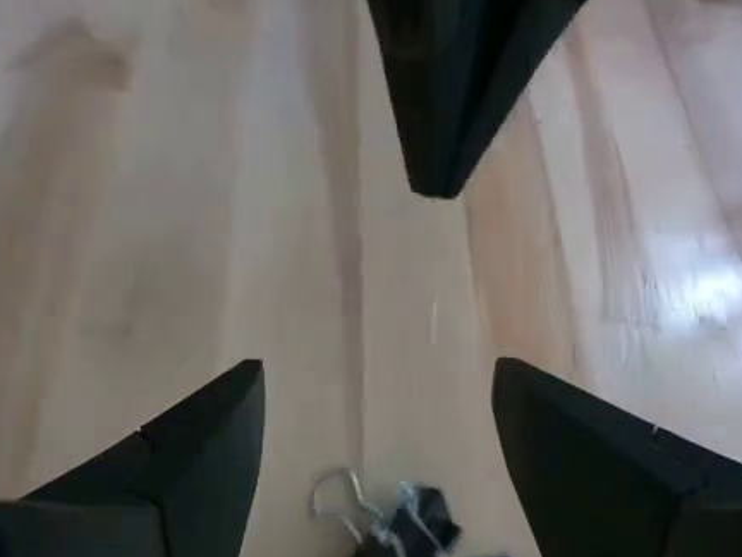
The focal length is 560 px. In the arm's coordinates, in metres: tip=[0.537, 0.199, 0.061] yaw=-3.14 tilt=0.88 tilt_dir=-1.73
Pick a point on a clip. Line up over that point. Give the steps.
Clip: pixel (383, 528)
Spot straight below the gripper: (326, 467)
Offset right in the image ≈ 0.018 m
Offset up in the image ≈ -0.016 m
Image right, in the arm's axes = (cos(yaw), sin(yaw)) = (cos(-3.14), sin(-3.14)) = (-1.000, -0.002)
Image up, in the arm's axes = (-sin(yaw), cos(yaw)) = (0.002, -1.000)
Move = offset right · image right + offset up · image up = 0.018 · (-1.000, -0.002) + (-0.016) · (0.002, -1.000) = (-0.018, 0.016) m
Goal = tip + move = (0.537, 0.199) + (-0.018, 0.016) = (0.519, 0.215) m
Length of the move = √((-0.018)² + 0.016²) = 0.024 m
Lined up to begin with (within 0.02 m)? 0.024 ≥ 0.02, so no
